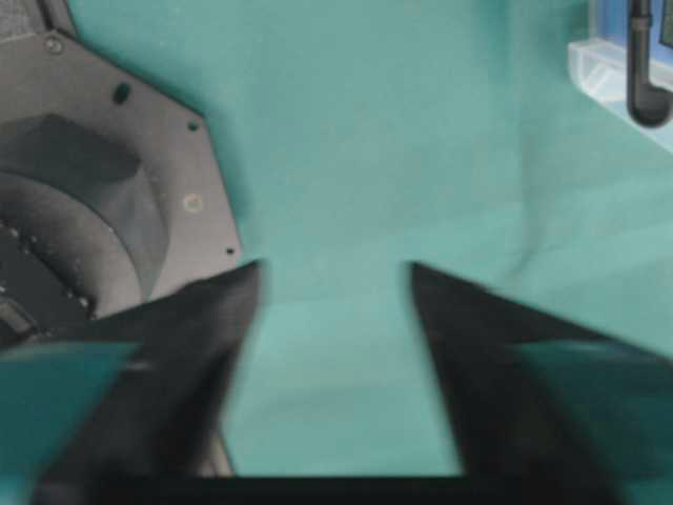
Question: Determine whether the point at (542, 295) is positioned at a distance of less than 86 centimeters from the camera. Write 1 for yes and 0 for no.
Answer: 1

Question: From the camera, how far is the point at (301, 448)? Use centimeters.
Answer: About 51.7 centimeters from the camera.

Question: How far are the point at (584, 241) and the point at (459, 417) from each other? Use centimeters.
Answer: They're about 36.0 centimeters apart.

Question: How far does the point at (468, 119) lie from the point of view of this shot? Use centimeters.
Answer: I'd say 41.4 centimeters.

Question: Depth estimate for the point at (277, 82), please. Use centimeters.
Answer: About 39.0 centimeters.

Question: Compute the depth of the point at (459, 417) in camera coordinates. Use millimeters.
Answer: Depth: 135 millimeters.

